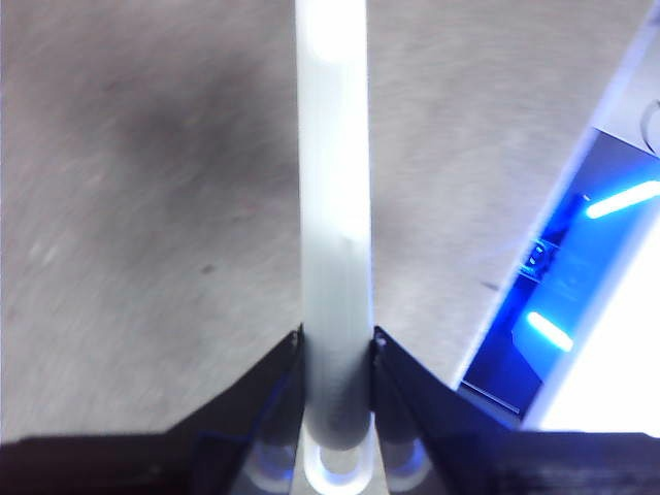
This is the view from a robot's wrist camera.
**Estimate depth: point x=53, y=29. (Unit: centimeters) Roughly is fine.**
Roughly 28 centimeters.

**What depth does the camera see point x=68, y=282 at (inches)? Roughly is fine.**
It's 11 inches away.

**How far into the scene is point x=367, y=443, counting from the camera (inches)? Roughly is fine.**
Point x=367, y=443 sits about 5 inches away.

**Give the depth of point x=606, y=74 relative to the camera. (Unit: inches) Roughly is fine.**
Depth: 10 inches.

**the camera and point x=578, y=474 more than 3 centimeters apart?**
yes

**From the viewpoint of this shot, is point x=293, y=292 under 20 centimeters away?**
no

